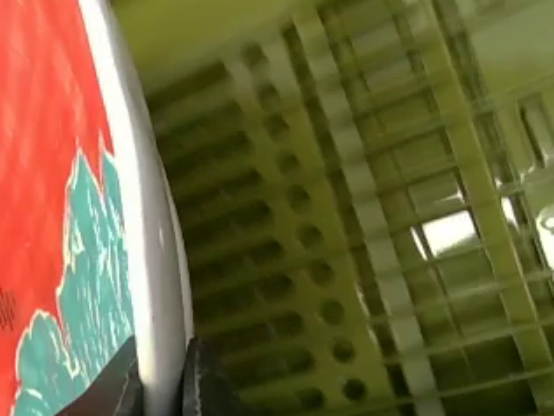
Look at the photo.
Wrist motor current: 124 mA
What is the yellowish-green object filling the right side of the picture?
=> A slotted plastic rack or basket
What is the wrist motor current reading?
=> The wrist motor current is 124 mA.
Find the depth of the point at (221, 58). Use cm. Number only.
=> 31.1
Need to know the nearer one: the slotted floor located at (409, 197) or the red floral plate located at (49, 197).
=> red floral plate
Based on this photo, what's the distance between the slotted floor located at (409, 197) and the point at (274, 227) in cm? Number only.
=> 5.7
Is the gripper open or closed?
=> It looks closed on the rim of the dish.
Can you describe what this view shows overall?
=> A piece of patterned dishware with a pale rim is seen up close on the left, coloured red and teal. Beside it is a yellow-green plastic rack or basket with slots, round holes and thin bars. Dark gripper parts are visible at the bottom edge.
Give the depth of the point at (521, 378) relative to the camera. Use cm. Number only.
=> 25.9
